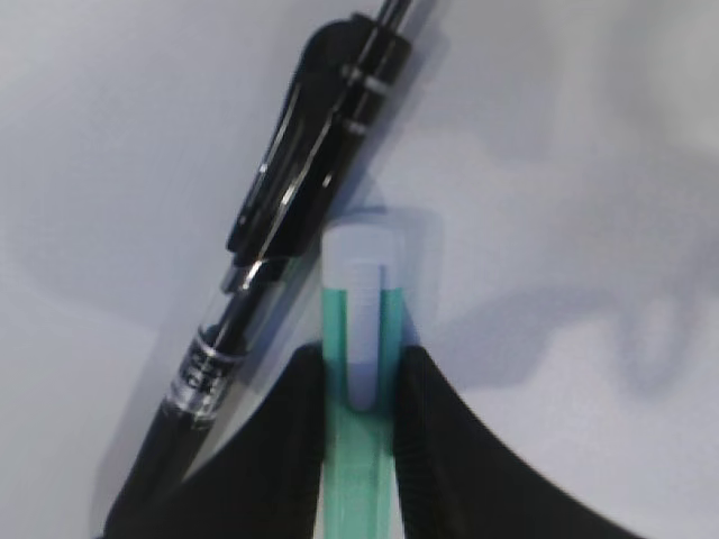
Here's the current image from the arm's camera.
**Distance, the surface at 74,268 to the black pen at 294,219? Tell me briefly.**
Roughly 0.047 m in a straight line.

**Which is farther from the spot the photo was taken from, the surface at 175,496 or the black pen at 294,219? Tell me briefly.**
The black pen at 294,219, it's more distant.

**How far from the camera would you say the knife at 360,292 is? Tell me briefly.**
Roughly 0.099 m.

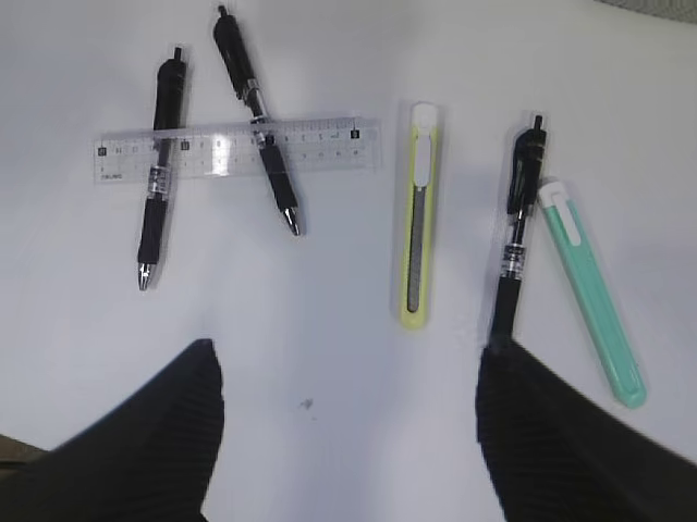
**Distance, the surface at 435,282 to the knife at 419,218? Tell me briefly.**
Roughly 0.038 m in a straight line.

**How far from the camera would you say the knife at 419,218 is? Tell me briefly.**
Roughly 0.302 m.

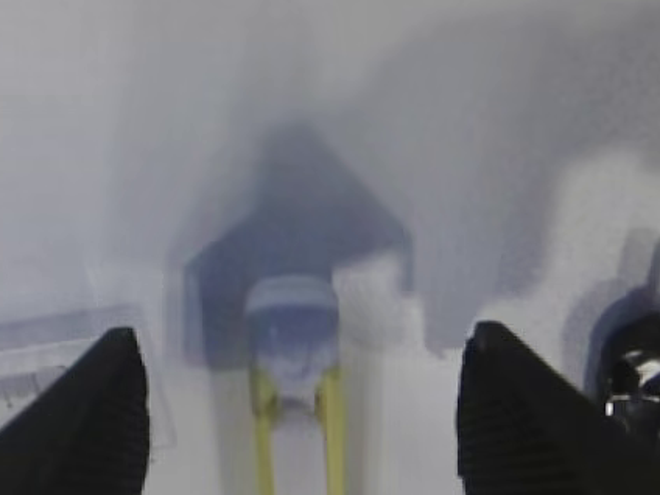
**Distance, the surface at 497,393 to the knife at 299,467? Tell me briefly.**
Roughly 0.043 m in a straight line.

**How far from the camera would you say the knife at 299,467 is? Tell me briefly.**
Roughly 0.130 m.

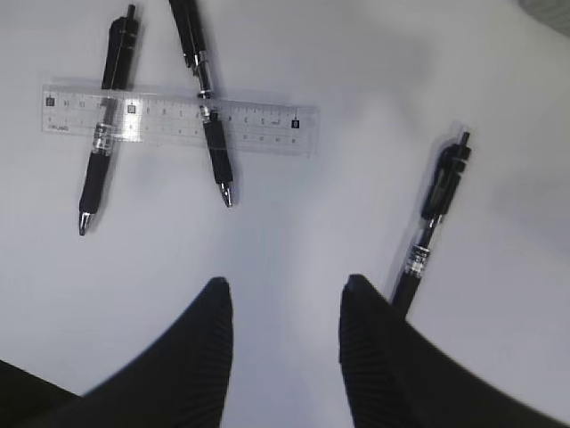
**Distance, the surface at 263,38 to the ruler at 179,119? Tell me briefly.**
Roughly 0.072 m in a straight line.

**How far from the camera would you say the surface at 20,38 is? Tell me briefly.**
Roughly 0.277 m.

